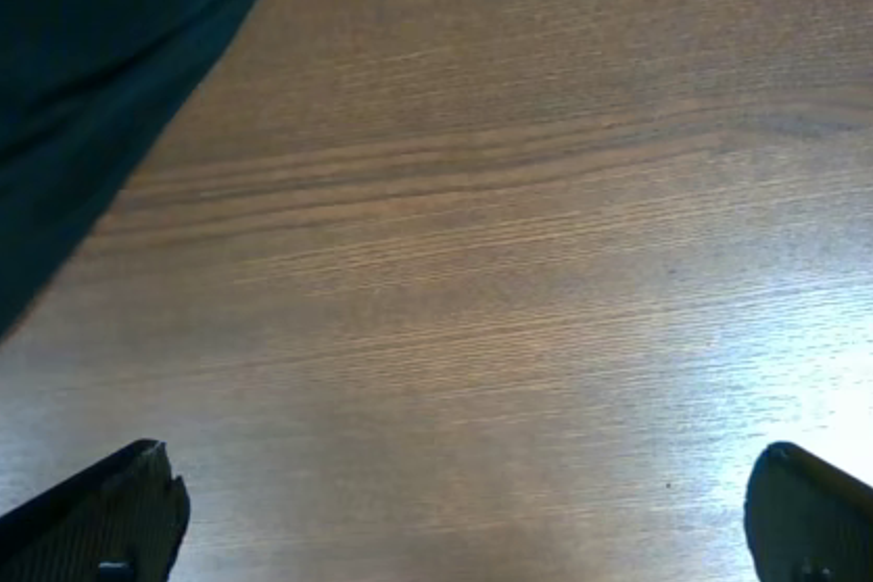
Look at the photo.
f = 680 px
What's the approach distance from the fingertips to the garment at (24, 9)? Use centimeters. Around 26.5 centimeters
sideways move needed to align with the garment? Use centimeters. Left by 21.3 centimeters
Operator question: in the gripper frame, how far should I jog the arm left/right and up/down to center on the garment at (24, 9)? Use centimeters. Left by 21.3 centimeters, up by 3.4 centimeters
